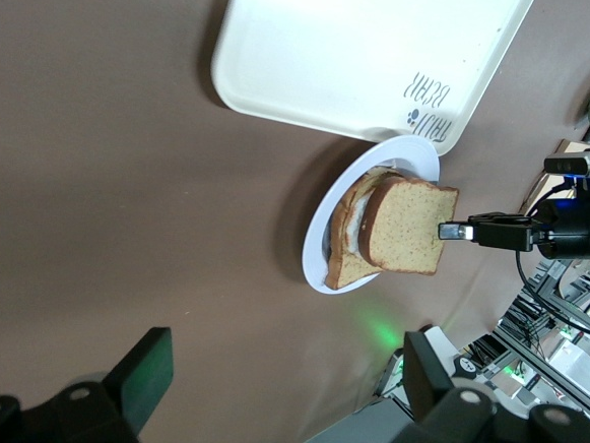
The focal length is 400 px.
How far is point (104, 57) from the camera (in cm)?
24.1
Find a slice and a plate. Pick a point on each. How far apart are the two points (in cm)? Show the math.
Slice: at (405, 211), depth ≈ 46.1 cm
Plate: at (409, 153), depth ≈ 44.9 cm
Offset across the image ≈ 6.6 cm
Depth offset = 46.1 - 44.9 = 1.2 cm
Straight-line distance = √(offset across the image² + depth offset²) = √(6.6² + 1.2²) = 6.7 cm
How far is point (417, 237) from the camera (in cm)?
49.7
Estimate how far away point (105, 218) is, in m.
0.295
